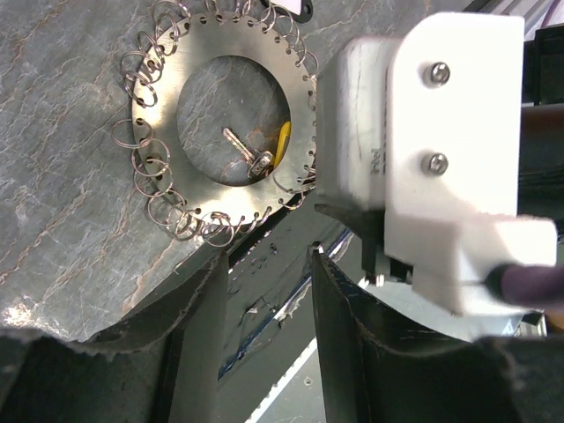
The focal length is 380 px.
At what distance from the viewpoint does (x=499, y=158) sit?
0.279ft

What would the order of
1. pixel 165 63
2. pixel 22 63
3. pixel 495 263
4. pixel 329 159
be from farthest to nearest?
pixel 165 63 → pixel 22 63 → pixel 329 159 → pixel 495 263

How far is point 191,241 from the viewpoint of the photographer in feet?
0.837

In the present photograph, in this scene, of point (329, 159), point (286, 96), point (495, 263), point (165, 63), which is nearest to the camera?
point (495, 263)

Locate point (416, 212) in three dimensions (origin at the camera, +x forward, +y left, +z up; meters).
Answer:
(0.084, -0.029, 0.000)

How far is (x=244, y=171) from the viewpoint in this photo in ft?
0.900

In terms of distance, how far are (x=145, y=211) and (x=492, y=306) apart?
20.2 centimetres

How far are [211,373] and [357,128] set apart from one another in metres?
0.076

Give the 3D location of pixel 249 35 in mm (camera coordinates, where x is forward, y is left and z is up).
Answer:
(256, 22, 119)

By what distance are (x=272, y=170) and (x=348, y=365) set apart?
8.41 inches

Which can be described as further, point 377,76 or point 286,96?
point 286,96

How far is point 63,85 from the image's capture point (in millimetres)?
195

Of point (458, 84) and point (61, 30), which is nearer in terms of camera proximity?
point (458, 84)

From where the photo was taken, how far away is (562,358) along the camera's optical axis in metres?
0.032

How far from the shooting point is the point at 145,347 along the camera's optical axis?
60mm

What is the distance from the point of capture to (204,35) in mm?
236

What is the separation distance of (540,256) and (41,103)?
0.218 m

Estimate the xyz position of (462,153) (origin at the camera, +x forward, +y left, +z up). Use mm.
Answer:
(84, -39, 13)

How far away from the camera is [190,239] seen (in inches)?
10.02

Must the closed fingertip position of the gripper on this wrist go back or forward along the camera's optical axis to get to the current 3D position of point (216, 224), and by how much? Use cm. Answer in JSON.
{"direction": "forward", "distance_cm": 11.1}

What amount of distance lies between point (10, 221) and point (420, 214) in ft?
0.654

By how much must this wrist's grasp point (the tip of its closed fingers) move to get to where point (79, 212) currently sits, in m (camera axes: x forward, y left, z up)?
(0.060, 0.108, 0.018)

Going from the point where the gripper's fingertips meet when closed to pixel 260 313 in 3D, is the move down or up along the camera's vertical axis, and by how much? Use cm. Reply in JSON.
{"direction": "down", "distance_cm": 6.2}

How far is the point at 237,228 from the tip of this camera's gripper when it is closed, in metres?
0.122

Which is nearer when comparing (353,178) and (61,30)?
(353,178)

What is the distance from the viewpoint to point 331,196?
0.312 feet

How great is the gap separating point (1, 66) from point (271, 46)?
0.162 m
